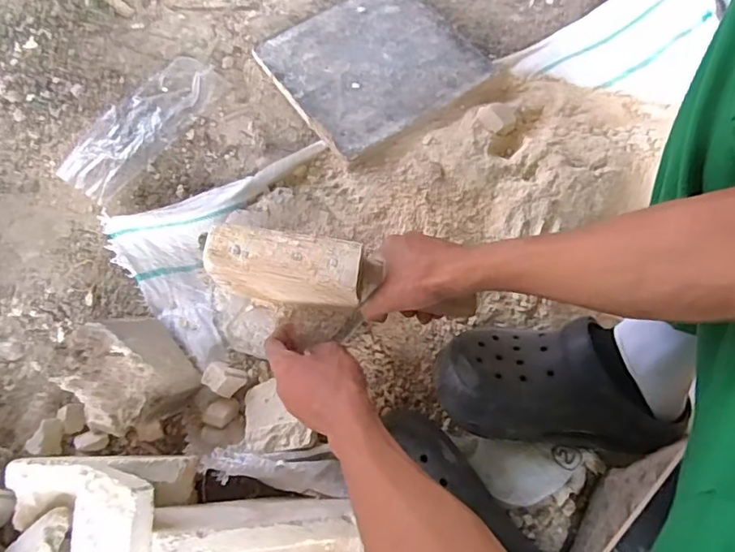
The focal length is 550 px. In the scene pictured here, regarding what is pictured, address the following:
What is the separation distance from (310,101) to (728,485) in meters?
0.600

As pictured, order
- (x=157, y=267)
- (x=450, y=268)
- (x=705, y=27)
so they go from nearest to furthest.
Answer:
(x=450, y=268) < (x=157, y=267) < (x=705, y=27)

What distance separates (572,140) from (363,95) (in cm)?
27.0

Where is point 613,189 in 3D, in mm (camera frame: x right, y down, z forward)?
(290, -102, 644)

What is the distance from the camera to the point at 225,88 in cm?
75.2

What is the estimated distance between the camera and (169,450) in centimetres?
60.8

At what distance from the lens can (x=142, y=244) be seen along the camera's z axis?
0.652 metres

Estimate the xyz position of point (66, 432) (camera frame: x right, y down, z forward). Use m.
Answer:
(-0.338, 0.175, 0.613)

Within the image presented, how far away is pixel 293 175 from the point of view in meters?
0.692

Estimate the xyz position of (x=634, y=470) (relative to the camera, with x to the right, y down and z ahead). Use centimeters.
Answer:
(24.9, 18.1, 50.8)

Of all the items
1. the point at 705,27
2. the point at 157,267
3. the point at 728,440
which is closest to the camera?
the point at 728,440

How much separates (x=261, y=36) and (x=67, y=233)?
0.376 meters

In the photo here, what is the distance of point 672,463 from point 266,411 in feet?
1.301

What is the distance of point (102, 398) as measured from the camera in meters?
0.539

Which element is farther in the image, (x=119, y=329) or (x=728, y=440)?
(x=119, y=329)

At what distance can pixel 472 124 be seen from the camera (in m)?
0.692

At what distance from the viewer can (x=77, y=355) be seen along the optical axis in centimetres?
54.0

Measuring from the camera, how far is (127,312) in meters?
0.653

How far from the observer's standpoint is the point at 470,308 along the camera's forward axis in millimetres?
521

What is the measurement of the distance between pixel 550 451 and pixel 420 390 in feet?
0.489

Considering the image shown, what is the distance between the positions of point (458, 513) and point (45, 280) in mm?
587

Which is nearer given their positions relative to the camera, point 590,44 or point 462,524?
point 462,524

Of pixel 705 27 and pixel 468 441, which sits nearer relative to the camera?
pixel 468 441
